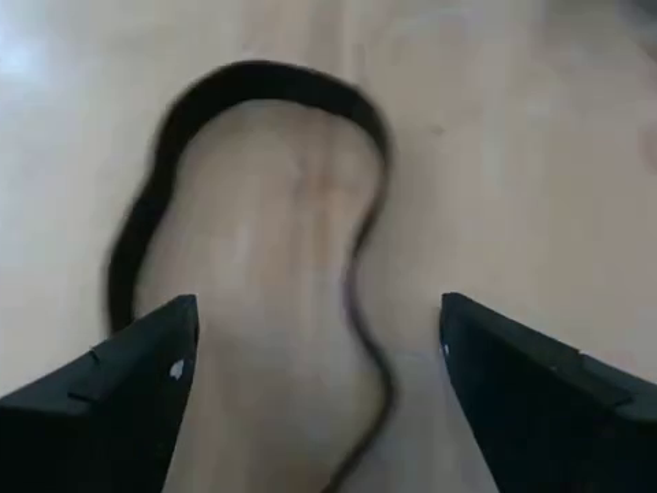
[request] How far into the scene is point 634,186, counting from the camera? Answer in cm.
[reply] About 12.8 centimeters
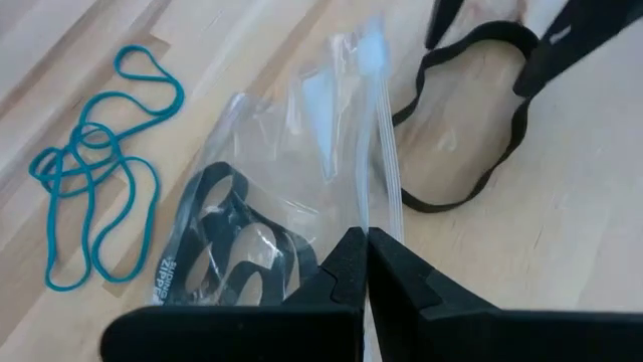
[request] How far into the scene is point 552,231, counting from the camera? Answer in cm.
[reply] About 18.1 centimeters
